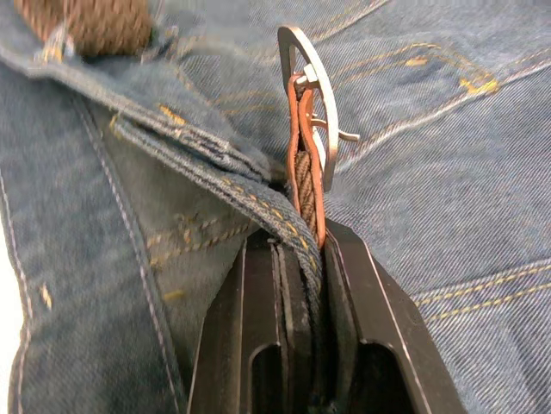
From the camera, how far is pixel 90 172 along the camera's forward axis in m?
0.12

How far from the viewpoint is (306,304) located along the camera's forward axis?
0.06m

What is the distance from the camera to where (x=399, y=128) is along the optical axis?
12.1cm

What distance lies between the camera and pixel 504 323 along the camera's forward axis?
0.09 meters

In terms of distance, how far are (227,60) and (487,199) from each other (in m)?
0.11

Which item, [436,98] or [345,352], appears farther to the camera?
[436,98]

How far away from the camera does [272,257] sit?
0.07 meters

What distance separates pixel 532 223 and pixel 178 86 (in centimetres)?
12.5

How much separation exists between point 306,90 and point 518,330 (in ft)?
0.28

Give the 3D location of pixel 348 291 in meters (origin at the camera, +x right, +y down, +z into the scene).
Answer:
(0.014, 0.016, 0.063)

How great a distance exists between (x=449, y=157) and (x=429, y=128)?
0.01 m

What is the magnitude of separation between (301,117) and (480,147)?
7.6 centimetres

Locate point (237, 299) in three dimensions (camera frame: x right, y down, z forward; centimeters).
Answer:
(-0.7, 1.8, 6.2)

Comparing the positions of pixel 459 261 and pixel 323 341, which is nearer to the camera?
pixel 323 341

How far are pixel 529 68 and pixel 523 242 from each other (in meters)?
0.08

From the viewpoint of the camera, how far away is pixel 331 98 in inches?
3.43

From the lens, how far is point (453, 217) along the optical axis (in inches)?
4.14

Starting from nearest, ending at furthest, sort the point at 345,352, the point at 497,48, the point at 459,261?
the point at 345,352, the point at 459,261, the point at 497,48

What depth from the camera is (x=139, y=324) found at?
9.0cm

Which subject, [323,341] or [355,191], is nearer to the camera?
[323,341]

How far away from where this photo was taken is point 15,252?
0.328 ft

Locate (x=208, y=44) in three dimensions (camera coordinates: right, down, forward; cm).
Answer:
(-2.9, -6.8, 14.3)

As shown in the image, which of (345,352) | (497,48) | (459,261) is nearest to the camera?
(345,352)
